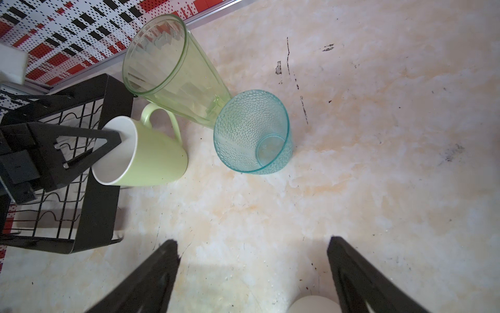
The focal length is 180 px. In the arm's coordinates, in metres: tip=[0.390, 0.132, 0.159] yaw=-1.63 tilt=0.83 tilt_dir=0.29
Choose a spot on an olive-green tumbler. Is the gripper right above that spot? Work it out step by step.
Olive-green tumbler: at (173, 73)
Going straight down, the gripper lands at: (292, 229)
Error right in the picture ≈ -0.078 m
Error up in the picture ≈ 0.134 m
Picture right, in the arm's axes = (cos(yaw), sin(yaw)) = (cos(-1.63), sin(-1.63)) = (-0.059, -0.998)
Picture up, in the arm's axes = (-sin(yaw), cos(yaw)) = (0.998, -0.059)
Move = error right * picture right + error up * picture up = -0.078 * (-0.059, -0.998) + 0.134 * (0.998, -0.059) = (0.138, 0.070) m
New position = tip + move = (0.390, 0.132) + (0.138, 0.070) = (0.528, 0.202) m
Length of the move = sqrt(0.138^2 + 0.070^2) = 0.155 m
Lined up (within 0.02 m)? 0.155 >= 0.02, so no
